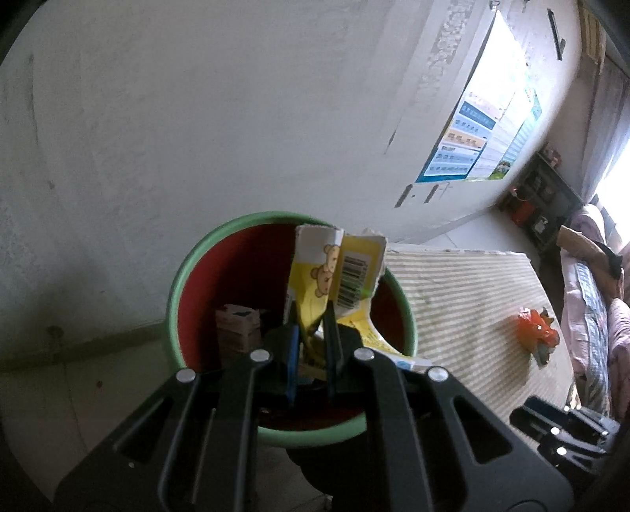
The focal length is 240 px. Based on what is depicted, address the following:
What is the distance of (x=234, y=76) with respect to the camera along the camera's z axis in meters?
0.226

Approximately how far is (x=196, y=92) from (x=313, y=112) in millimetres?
176

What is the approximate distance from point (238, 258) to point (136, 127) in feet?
0.708

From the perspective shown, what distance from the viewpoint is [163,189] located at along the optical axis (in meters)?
0.294

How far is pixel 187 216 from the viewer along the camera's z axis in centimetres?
35.4

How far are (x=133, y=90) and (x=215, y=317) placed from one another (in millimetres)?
310

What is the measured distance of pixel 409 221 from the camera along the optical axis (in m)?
0.855

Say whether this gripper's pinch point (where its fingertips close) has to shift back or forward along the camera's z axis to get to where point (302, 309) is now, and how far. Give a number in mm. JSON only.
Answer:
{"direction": "back", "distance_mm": 23}

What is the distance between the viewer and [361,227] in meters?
0.685

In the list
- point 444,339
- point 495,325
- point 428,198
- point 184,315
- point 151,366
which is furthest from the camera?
point 428,198

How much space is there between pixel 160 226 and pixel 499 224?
7.434 ft

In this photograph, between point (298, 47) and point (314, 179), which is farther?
point (314, 179)

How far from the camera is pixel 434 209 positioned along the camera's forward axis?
35.35 inches

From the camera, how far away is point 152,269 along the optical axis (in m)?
0.392

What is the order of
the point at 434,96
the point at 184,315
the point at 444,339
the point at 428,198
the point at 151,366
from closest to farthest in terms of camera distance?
the point at 184,315, the point at 444,339, the point at 434,96, the point at 151,366, the point at 428,198

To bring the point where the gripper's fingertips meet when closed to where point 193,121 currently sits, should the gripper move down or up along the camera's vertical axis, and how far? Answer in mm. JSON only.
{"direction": "up", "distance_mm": 193}

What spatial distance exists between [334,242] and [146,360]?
70.4cm

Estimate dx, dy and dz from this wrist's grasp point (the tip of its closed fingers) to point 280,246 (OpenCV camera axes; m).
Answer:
(-0.042, -0.037, 0.179)

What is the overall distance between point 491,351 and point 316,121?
443mm

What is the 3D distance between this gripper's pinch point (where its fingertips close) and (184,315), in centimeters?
15.9

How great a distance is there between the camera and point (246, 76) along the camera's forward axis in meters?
0.235

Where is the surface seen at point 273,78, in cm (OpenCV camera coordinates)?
(-5.1, -21.8, 25.3)

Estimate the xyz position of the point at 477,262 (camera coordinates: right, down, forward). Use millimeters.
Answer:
(313, 27, 388)

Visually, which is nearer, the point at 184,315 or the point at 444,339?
the point at 184,315

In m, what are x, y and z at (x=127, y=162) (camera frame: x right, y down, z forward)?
(-0.240, -0.110, 0.231)

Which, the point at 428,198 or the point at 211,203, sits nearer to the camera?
the point at 211,203

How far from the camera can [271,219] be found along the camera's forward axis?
0.284m
